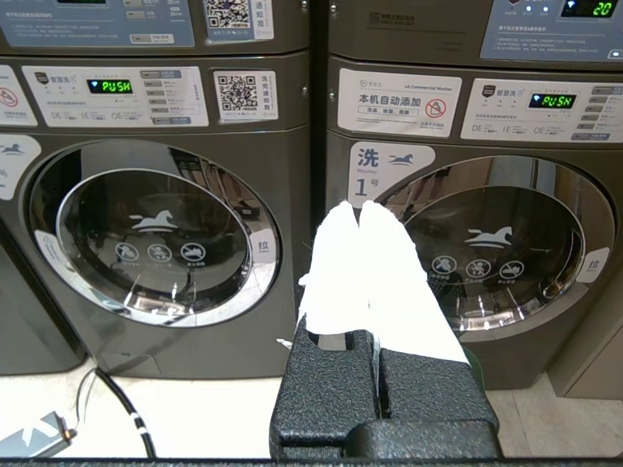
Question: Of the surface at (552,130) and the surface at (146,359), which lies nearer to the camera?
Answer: surface at (552,130)

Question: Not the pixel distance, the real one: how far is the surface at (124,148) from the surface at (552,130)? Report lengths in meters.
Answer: 0.739

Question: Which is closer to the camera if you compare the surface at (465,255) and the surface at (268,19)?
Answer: surface at (268,19)

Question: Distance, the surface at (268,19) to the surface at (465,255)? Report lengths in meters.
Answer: 0.596

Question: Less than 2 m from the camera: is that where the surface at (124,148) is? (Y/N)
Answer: Y

